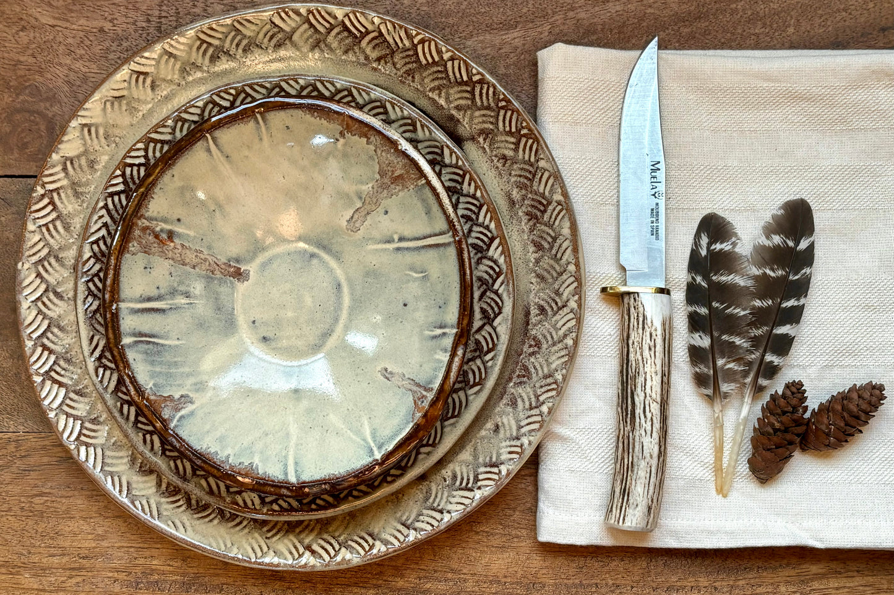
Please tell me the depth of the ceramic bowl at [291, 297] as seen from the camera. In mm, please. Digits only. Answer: 418
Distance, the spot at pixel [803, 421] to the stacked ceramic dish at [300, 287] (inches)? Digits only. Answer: 10.3
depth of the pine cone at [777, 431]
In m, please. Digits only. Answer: 0.429
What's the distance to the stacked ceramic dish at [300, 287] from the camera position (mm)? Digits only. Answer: 418
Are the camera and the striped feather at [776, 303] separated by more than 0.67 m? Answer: Nope.
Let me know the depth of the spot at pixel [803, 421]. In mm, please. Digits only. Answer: 430
